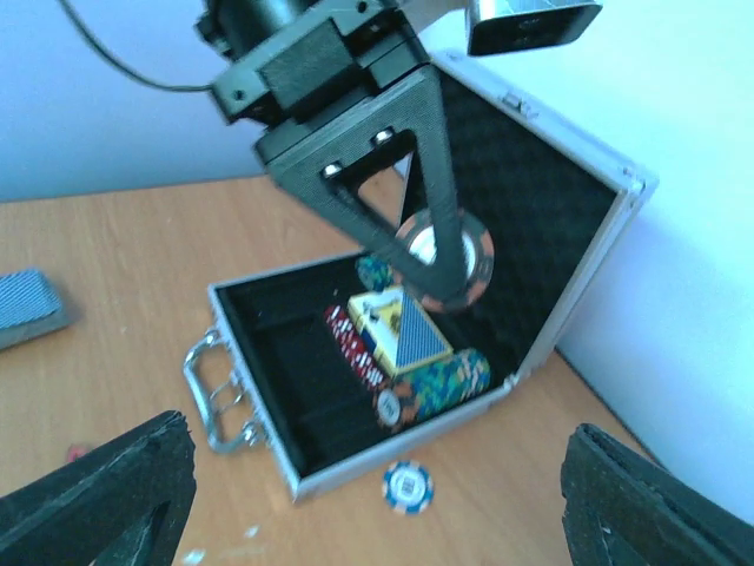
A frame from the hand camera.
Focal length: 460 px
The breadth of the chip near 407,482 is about 4.0 centimetres.
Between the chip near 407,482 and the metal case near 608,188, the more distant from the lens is the chip.
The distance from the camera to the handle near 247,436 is 33.5 centimetres.
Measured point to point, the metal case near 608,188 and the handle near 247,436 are 29.4 centimetres apart.
